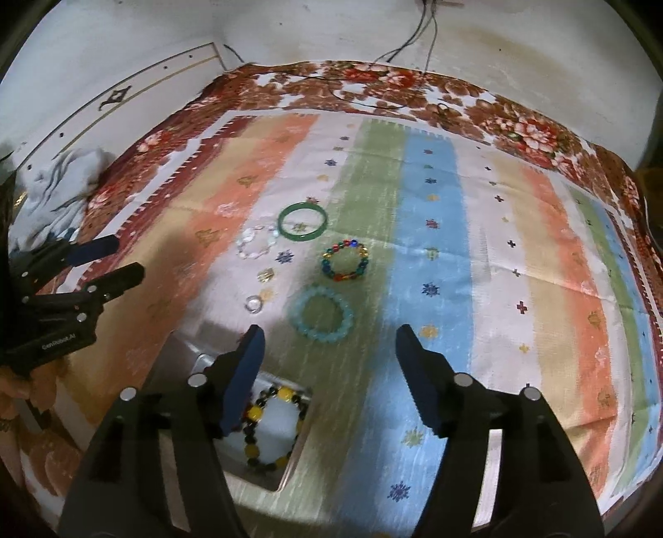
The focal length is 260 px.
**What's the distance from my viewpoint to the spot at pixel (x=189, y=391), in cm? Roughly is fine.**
7

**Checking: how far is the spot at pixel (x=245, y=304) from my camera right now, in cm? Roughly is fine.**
29

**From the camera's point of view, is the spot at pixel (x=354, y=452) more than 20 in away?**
Nope

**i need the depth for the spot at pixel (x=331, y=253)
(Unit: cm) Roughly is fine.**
33

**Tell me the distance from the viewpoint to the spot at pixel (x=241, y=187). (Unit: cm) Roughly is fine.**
42

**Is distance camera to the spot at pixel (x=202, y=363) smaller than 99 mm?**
Nope

